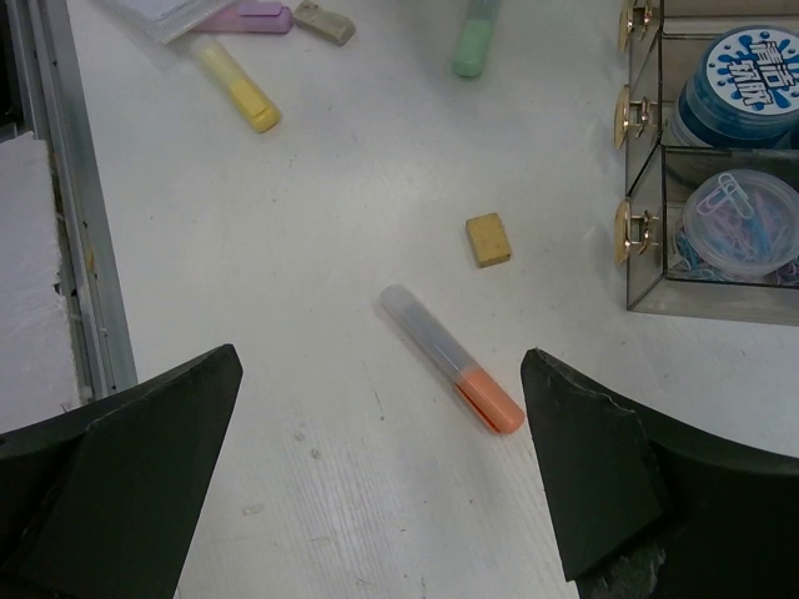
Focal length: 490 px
**Question:** How long is the orange-capped highlighter at (481, 392) at its longest point?
(A) 4.9 inches
(B) 2.5 inches
**Answer:** A

**Question:** Length of the tan eraser at (487, 231) (longest side)?
(A) 1.3 inches
(B) 2.4 inches
**Answer:** A

**Question:** I'm curious how wide the orange-capped highlighter at (481, 392) is.
**Answer:** 0.8 inches

**Question:** At what distance from the camera does the tan eraser at (487, 231) appear?
(A) 5.9 inches
(B) 12.9 inches
(C) 2.7 inches
(D) 28.1 inches
**Answer:** B

**Question:** Does a 2 inches opening suffice to grasp the tan eraser at (487, 231) across its width?
(A) Yes
(B) No
**Answer:** A

